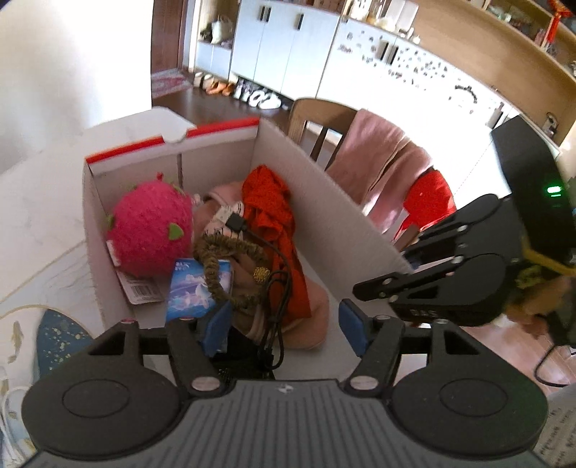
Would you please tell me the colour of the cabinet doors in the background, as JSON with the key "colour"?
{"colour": "white"}
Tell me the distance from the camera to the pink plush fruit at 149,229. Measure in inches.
7.9in.
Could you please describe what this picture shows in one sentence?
A black gripper is held over an open box containing a round pink item, a blue packet, reddish and pinkish cloths and a black cable, with a chair and white cabinets in the background.
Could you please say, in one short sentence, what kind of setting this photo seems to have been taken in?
It appears to be indoors, in a room of a home.
